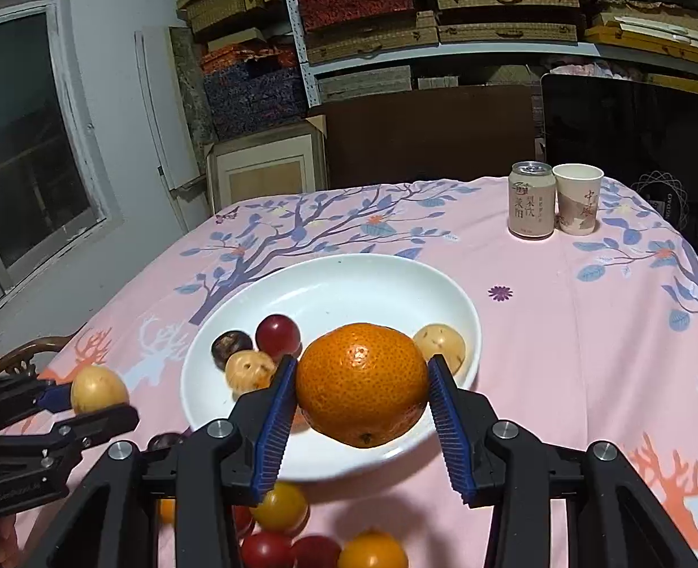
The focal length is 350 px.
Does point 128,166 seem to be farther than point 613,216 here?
Yes

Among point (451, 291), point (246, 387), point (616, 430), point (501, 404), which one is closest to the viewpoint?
point (616, 430)

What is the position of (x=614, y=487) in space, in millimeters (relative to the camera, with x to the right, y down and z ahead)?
(53, 43, 46)

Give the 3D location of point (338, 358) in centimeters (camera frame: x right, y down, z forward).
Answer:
(-0.3, 2.3, 10.6)

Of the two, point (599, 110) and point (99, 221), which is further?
point (99, 221)

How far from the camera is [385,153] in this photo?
1297mm

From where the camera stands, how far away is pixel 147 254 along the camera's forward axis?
54.34 inches

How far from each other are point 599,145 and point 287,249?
3.686ft

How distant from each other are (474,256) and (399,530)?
12.65 inches

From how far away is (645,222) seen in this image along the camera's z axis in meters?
0.359

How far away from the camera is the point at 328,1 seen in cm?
97.1

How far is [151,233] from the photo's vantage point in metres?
1.393

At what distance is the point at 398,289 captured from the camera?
1.150 ft

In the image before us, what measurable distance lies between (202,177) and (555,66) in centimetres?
168.6

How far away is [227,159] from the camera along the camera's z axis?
150.1 centimetres

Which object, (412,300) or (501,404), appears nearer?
(501,404)

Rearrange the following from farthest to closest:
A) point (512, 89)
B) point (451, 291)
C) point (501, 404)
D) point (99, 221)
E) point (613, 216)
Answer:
point (99, 221), point (512, 89), point (613, 216), point (451, 291), point (501, 404)

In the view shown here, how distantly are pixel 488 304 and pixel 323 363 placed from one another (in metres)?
0.264

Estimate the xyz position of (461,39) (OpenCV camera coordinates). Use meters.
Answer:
(0.400, -0.888, 0.992)

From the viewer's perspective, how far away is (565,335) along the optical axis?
0.263 metres

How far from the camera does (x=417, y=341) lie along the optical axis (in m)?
0.252

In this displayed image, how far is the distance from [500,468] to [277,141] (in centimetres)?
151.3

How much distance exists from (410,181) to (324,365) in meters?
1.303
